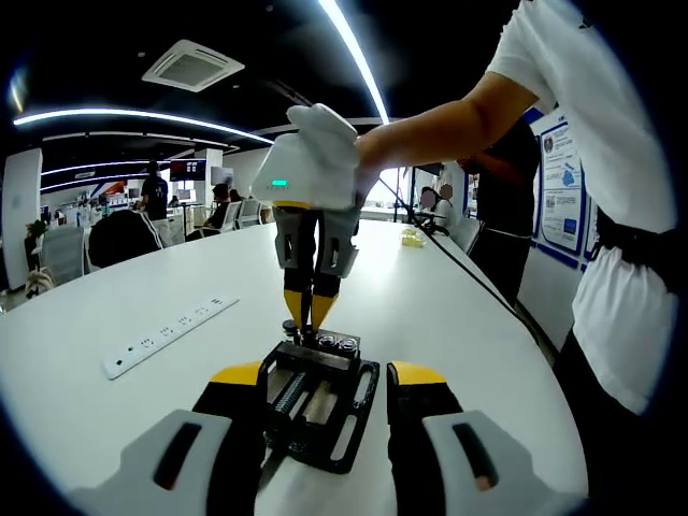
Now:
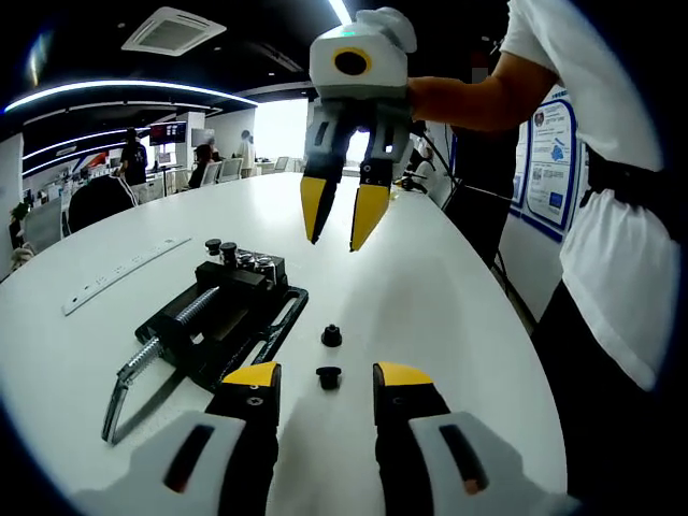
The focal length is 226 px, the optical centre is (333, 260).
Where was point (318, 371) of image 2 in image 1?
hidden
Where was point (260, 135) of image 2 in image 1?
hidden
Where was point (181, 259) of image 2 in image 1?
[233, 325]
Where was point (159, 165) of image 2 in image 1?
[179, 201]
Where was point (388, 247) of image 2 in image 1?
[432, 308]
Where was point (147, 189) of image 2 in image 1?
[168, 225]
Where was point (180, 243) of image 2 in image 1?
[229, 305]
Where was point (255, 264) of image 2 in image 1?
[338, 348]
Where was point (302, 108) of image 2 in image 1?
hidden
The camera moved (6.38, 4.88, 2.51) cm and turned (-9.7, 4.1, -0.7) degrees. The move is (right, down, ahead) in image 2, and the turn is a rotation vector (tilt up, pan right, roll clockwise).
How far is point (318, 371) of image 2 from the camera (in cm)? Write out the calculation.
In image 1: hidden, so can't triangulate
Estimated depth ≈ 15.0 cm
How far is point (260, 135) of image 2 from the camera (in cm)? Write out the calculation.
In image 1: hidden, so can't triangulate
Estimated depth ≈ 543.4 cm
